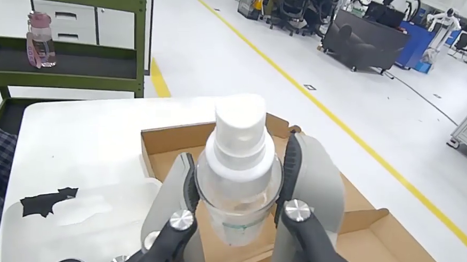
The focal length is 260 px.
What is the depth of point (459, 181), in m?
1.945
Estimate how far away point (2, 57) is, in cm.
98.9
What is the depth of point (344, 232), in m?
0.469
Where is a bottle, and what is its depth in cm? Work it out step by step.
Location: (40, 41)
Edge pixels: (38, 12), (42, 66)
Size in the image = sqrt((42 - 38)^2 + (66 - 12)^2) = 54 px
Physical size ≈ 21.1 cm
Depth = focal length * physical size / size in the image = 260 * 21.1 / 54 = 101.6 cm
